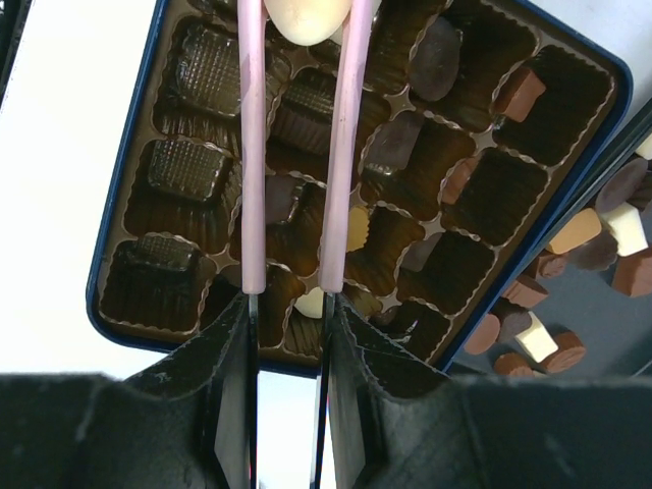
> The spot at (499, 68) vs the spot at (431, 439), which is nearer the lens?
The spot at (431, 439).
> Estimate how far the spot at (73, 234) lies from the spot at (95, 89) in the physical scene. A rough figure will do.
3 inches.
> Where along the depth axis is the spot at (95, 89), counting from the camera? A rough figure will do.
7 inches.
> I'd like the distance from the camera to the spot at (530, 277). A rough figure will do.
11 inches.
> In this picture, how far from the camera is the spot at (73, 234)? A rough figure will do.
8 inches.
> Now find how far the spot at (646, 267) is from the spot at (499, 68). A rough figure will do.
8 inches.
